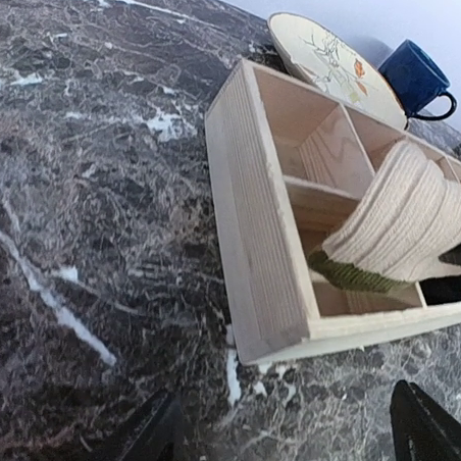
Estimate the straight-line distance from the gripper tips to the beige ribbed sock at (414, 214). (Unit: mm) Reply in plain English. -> It's 76 millimeters.
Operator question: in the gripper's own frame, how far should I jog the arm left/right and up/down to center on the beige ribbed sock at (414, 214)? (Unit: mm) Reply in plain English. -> Go 45 millimeters right and 41 millimeters up.
